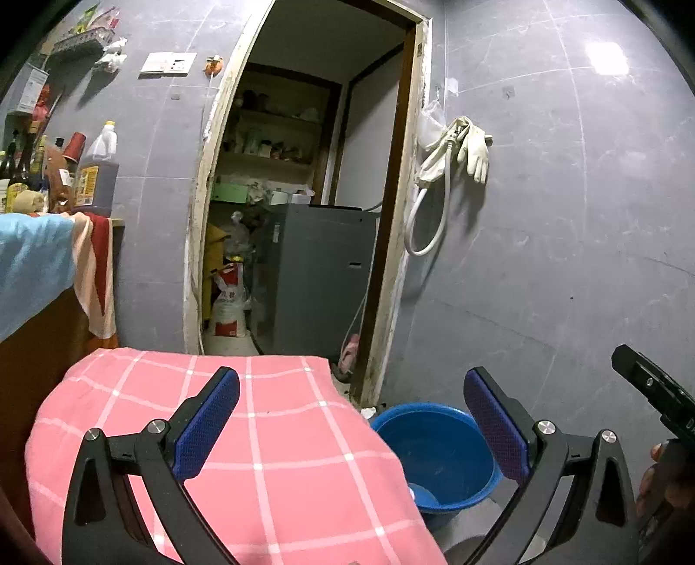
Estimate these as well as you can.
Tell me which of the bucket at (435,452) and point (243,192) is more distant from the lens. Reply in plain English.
Of the pair the bucket at (435,452) and point (243,192), the one farther out is point (243,192).
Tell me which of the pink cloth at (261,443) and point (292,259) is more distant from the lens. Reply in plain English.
Of the pair the pink cloth at (261,443) and point (292,259), the one farther out is point (292,259).
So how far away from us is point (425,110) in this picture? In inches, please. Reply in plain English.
The estimated depth of point (425,110) from the camera is 32.8 inches.
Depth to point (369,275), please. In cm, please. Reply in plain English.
From where the picture was taken, point (369,275) is about 141.9 centimetres away.
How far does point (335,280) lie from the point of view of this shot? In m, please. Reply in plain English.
Measured from the camera, point (335,280) is 1.319 metres away.
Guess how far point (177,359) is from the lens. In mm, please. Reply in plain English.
From the viewpoint of this photo, point (177,359) is 399 millimetres away.
